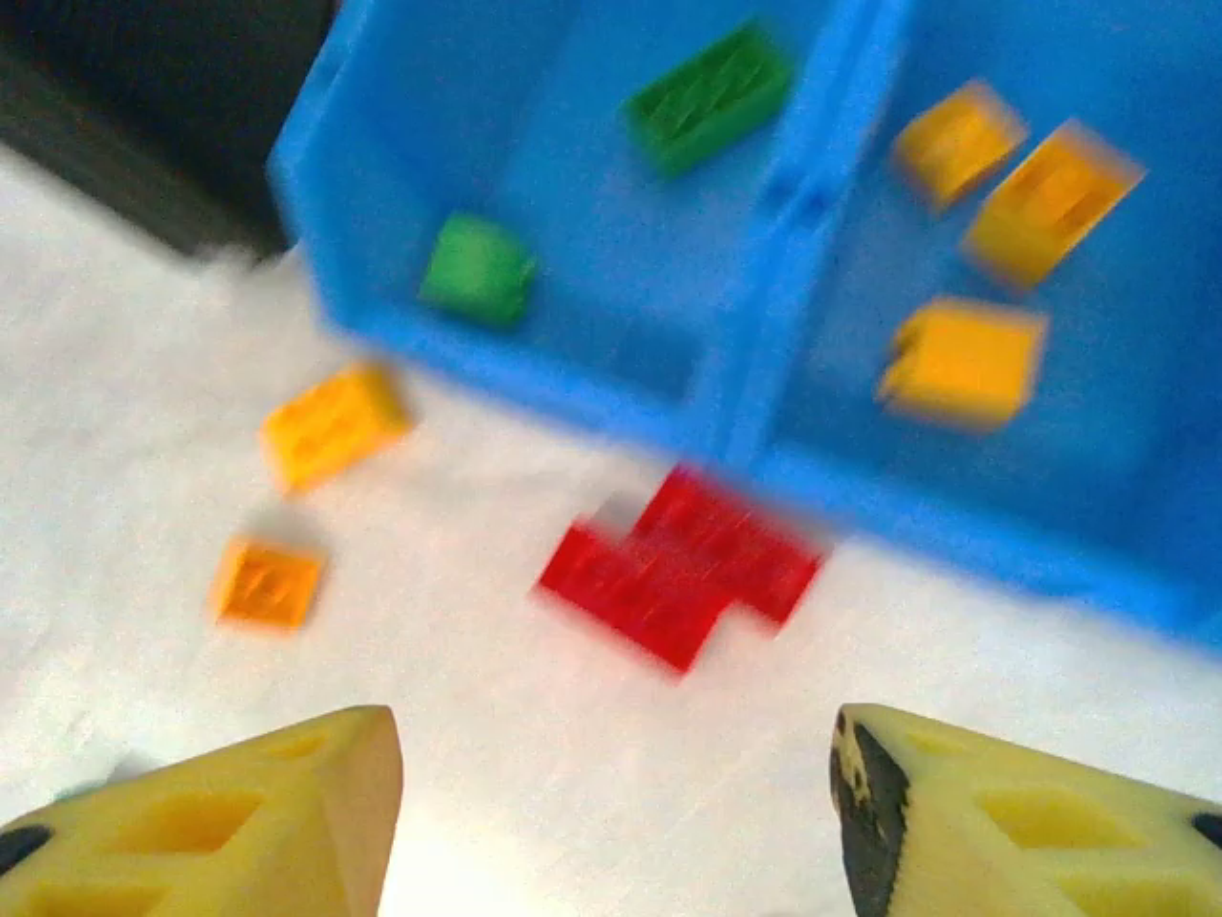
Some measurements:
Dragging the yellow brick @ column 948, row 151 to the right in the image: toward the centre or away from the centre?
Away from the centre
Pushing the yellow brick @ column 948, row 151 from its left side in the image, would it travel toward the middle or the edge of the photo?
The edge
If the green lego @ column 732, row 86 were mistakenly moved to exactly where the yellow-orange lego @ column 1062, row 190 is, would it shift to the right or left?
Right
If image x increased to the left instead, would the x of the yellow-orange lego @ column 1062, row 190 minus the x of the green lego @ column 732, row 86 be positive or negative?
Negative
